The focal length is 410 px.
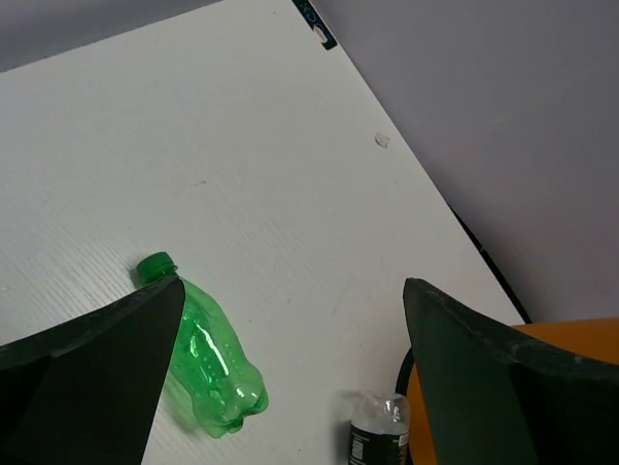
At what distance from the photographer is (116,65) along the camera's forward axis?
396 mm

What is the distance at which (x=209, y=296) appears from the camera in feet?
1.178

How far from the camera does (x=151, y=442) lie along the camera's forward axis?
322 millimetres

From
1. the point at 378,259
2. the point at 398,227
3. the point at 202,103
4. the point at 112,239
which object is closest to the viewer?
the point at 112,239

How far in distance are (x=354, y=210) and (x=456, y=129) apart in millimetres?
220

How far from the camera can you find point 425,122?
24.92 inches

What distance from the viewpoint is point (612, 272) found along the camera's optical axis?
622mm

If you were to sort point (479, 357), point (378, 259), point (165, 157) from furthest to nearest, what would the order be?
1. point (378, 259)
2. point (165, 157)
3. point (479, 357)

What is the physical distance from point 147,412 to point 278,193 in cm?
36.7

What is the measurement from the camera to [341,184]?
53.7cm

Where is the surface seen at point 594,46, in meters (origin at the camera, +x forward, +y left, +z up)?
(0.471, -0.331, 0.215)

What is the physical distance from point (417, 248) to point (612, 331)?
0.882ft

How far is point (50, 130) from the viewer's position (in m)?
0.344

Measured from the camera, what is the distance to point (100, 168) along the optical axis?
0.359 metres

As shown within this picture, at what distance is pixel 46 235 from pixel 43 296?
0.049 m

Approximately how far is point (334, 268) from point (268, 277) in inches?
3.71

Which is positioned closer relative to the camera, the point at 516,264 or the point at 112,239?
the point at 112,239

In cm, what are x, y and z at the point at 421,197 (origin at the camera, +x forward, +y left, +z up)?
(63.7, -17.6, 5.5)

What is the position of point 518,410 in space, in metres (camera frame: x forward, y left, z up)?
(0.068, -0.036, -0.030)

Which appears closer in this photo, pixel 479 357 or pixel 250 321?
pixel 479 357

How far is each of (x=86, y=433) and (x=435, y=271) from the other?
57.2 centimetres

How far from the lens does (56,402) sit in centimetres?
7.6

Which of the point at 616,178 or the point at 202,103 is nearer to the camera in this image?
the point at 202,103
